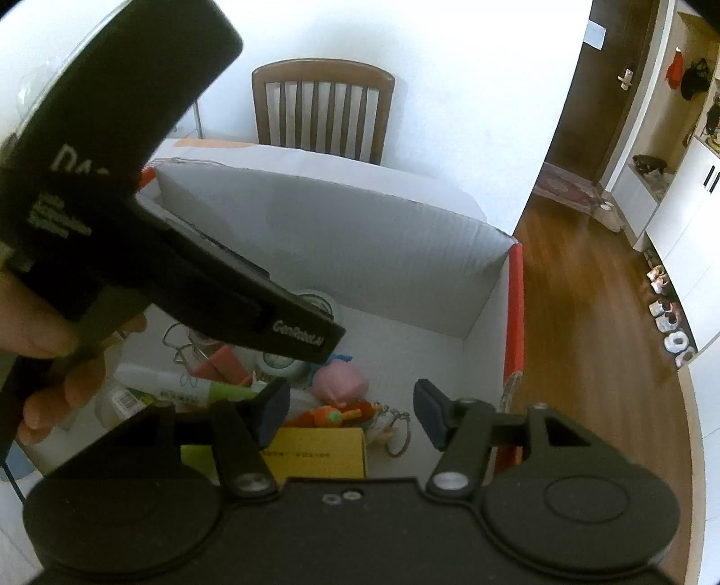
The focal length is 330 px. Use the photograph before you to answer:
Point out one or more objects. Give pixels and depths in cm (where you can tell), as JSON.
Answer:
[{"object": "key ring", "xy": [398, 433]}, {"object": "yellow carton", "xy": [319, 452], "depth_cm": 15.3}, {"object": "pink soft ball", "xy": [340, 380], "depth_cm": 20.4}, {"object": "white-and-green tube", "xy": [179, 390], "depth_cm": 18.1}, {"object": "orange toy", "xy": [334, 413], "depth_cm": 17.2}, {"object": "red block", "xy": [219, 366], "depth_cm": 21.1}]

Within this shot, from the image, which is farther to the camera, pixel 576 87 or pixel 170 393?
pixel 576 87

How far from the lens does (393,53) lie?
791 mm

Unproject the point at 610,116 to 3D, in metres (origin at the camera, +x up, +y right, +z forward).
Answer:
(1.477, 1.994, 1.680)

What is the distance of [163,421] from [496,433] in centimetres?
9.1

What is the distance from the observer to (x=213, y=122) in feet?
3.623

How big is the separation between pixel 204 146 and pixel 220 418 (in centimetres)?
52.3

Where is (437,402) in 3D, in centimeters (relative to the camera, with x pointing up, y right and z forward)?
(-3.1, 2.7, 10.3)

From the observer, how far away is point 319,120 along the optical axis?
1.015m

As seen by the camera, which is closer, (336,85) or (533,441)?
(533,441)

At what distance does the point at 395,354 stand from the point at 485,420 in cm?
17.1

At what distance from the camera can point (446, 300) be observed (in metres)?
0.238

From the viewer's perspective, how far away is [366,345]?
257mm

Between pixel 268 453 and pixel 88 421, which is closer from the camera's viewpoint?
pixel 268 453

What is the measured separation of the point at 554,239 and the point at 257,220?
1908 millimetres

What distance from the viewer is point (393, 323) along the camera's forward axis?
27.1 centimetres

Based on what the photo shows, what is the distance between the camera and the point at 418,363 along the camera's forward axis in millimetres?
250

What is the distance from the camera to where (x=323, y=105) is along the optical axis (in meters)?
0.973
